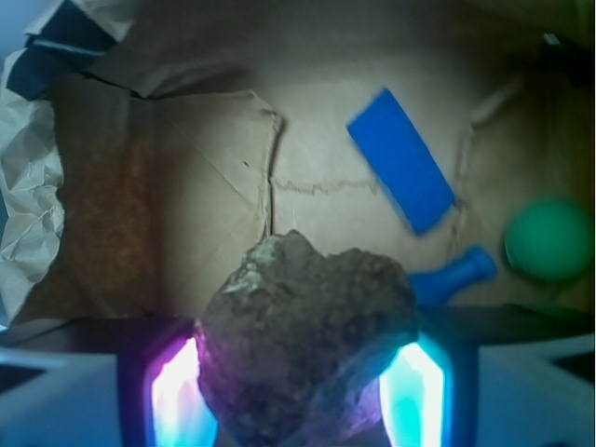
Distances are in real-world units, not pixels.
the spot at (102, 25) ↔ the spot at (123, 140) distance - 10.0 cm.
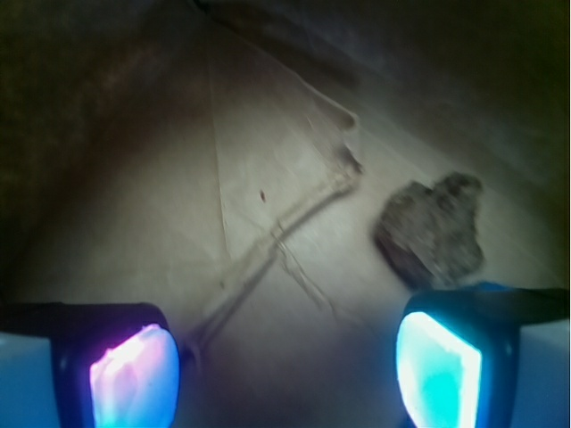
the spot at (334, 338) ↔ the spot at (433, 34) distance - 10.9 cm.
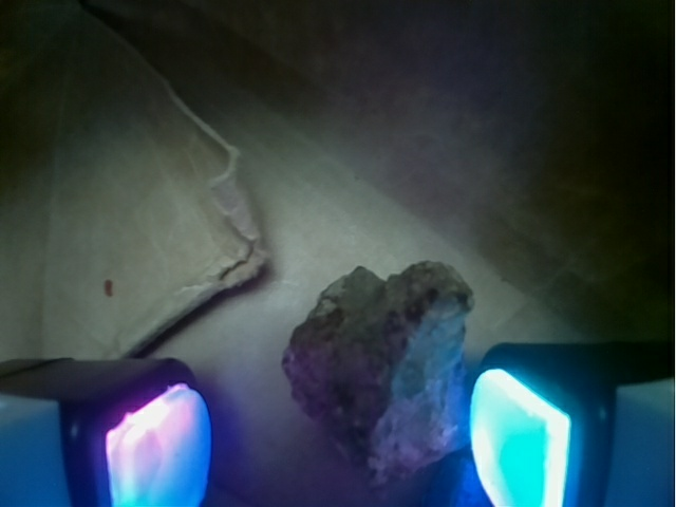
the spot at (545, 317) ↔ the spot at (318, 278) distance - 5.1 cm.
